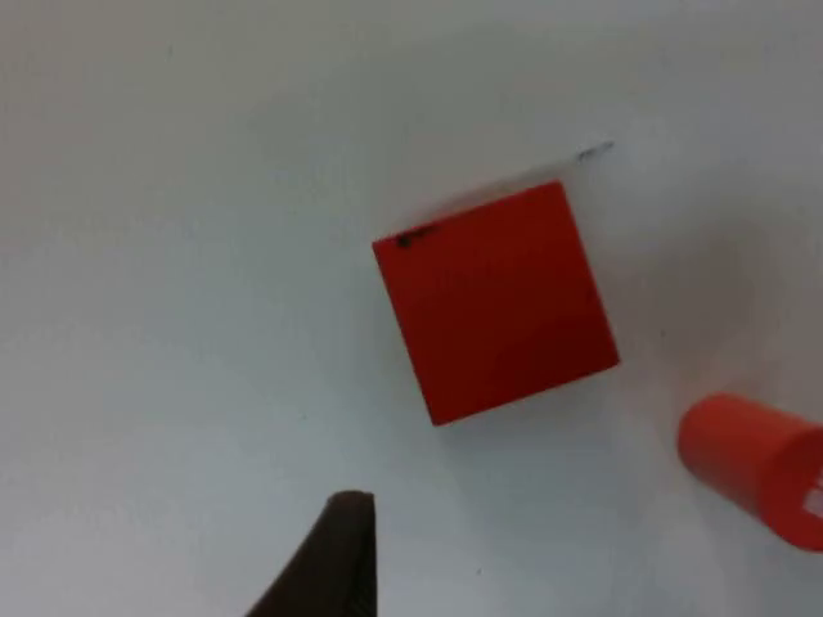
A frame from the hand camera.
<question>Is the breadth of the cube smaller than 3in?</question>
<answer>yep</answer>
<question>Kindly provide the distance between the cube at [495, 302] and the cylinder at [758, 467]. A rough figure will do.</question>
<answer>about 3in</answer>
